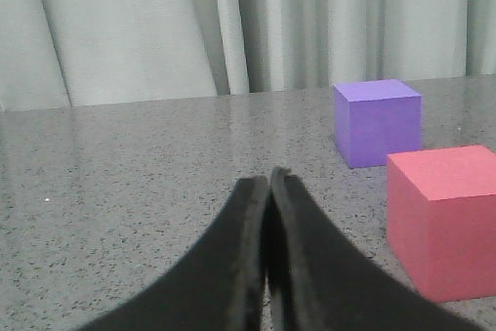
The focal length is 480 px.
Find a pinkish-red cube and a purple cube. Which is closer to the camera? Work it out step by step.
Pinkish-red cube: at (466, 213), depth ≈ 23.6 cm
Purple cube: at (377, 112), depth ≈ 39.5 cm
Comparison: 23.6 < 39.5
Closer to the camera: pinkish-red cube
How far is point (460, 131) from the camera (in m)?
0.475
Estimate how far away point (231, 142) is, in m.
0.487
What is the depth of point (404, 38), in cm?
68.0
